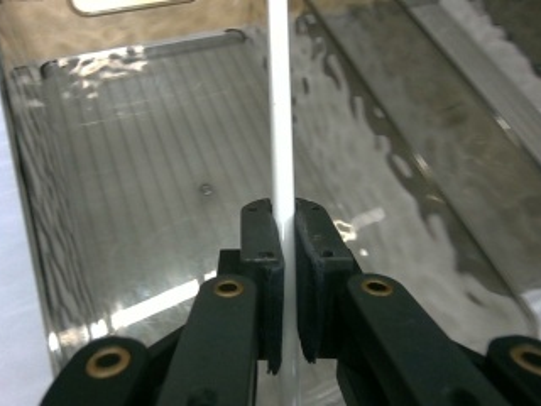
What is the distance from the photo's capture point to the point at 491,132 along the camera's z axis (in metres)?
0.186

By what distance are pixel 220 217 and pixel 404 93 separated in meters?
0.135

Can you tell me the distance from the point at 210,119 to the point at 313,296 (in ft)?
0.606

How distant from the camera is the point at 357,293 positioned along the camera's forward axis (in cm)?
7.1

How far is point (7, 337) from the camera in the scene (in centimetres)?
16.3

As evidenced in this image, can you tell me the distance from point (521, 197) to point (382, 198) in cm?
6.4

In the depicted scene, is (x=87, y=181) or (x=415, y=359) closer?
(x=415, y=359)

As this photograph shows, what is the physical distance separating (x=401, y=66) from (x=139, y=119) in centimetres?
16.5

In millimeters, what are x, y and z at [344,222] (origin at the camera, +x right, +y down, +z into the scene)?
(44, 12, 223)

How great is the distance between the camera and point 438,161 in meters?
0.221

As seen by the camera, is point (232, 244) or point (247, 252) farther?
point (232, 244)

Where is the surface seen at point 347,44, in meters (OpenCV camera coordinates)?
(0.054, -0.111, 0.260)

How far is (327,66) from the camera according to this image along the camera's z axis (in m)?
0.200

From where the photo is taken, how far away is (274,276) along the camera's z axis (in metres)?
0.079

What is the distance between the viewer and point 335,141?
0.212 meters

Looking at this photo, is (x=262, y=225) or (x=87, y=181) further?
(x=87, y=181)

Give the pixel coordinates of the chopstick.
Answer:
(281,117)

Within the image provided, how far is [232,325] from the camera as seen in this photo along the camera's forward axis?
0.202 ft
